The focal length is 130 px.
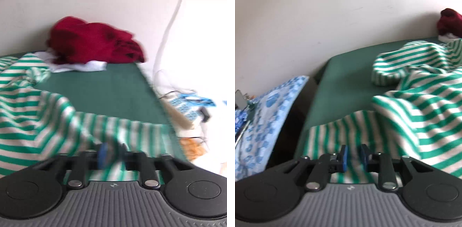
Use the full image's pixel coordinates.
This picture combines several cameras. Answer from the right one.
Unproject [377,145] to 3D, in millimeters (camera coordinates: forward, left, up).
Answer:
(159, -38, -42)

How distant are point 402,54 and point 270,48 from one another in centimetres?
55.1

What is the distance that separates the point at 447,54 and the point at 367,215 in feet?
1.191

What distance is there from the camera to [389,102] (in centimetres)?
16.3

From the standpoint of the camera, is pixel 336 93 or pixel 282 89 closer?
pixel 336 93

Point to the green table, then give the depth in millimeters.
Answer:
(348, 70), 362 millimeters

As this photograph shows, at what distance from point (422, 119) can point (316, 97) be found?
0.794 ft

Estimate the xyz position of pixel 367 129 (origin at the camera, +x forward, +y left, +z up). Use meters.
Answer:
(0.183, -0.027, -0.022)

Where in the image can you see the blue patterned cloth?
[265,122]

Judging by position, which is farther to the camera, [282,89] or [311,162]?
[282,89]

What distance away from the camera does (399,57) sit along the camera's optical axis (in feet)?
0.842

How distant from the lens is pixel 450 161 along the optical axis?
0.113m

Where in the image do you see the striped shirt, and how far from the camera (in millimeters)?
[435,113], 160 millimeters

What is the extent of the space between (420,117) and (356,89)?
153mm

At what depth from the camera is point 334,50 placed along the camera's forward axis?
19.21 inches

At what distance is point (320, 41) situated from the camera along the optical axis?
0.459 metres

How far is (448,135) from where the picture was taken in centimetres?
13.5

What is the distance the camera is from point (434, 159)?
0.407 feet

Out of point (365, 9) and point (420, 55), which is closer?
point (420, 55)

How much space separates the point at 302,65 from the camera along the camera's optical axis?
1.760 feet
